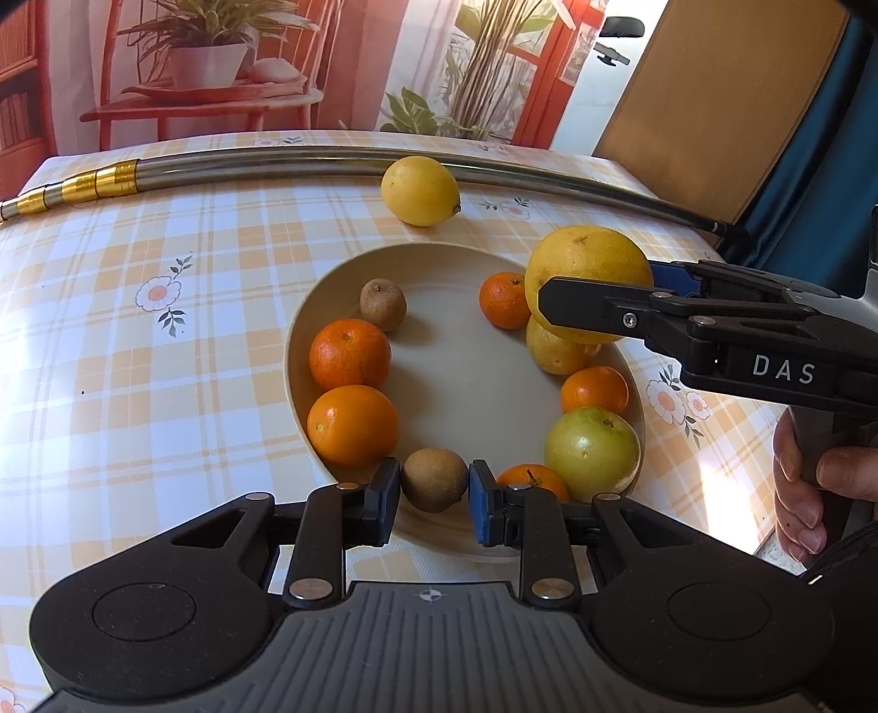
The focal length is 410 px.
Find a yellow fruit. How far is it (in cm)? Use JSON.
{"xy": [557, 351], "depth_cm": 21.7}
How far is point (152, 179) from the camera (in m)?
0.258
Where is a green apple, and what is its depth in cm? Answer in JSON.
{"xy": [591, 450], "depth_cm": 17.0}
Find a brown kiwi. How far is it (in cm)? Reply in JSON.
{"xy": [435, 480], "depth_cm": 13.5}
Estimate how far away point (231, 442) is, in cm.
17.5
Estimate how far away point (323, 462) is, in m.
0.156
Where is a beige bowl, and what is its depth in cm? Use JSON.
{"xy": [300, 351], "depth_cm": 18.6}
